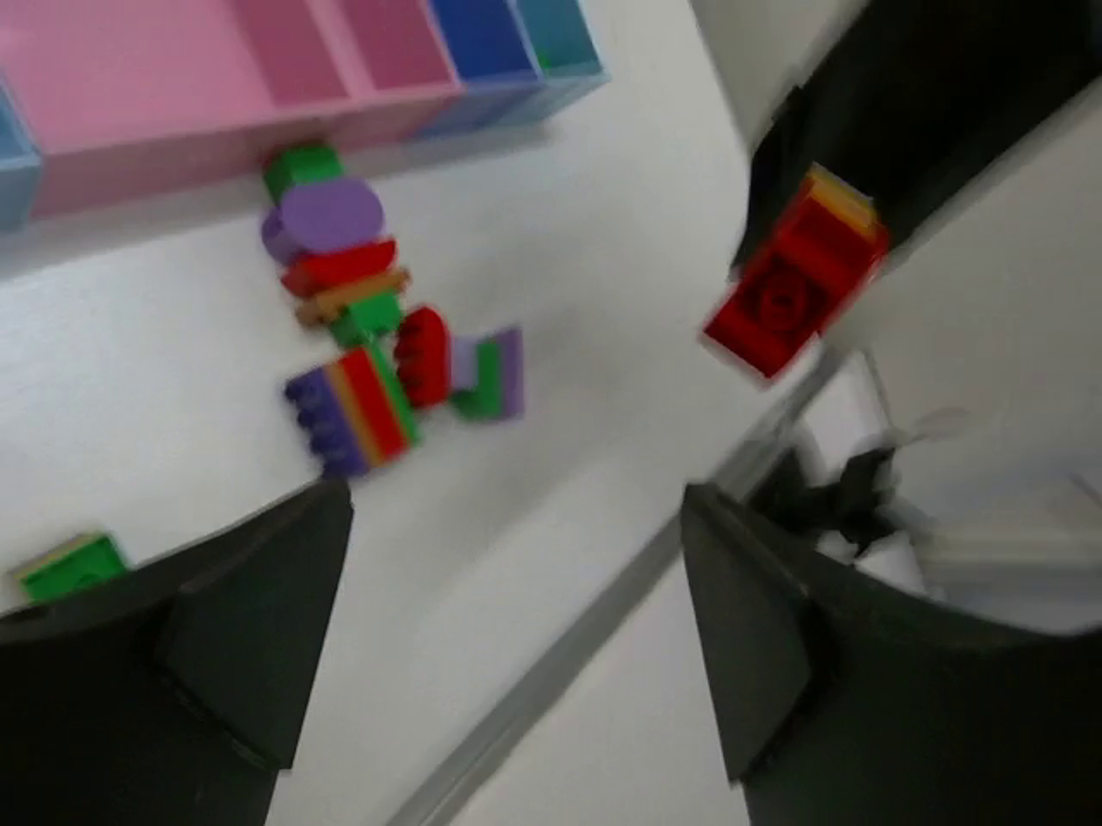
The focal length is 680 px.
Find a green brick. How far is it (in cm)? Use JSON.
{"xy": [303, 164], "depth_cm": 36.8}
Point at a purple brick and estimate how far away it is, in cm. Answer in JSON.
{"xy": [307, 391], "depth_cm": 36.0}
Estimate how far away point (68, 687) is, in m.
0.062
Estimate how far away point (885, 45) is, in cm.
22.1
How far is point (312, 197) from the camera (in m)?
0.368
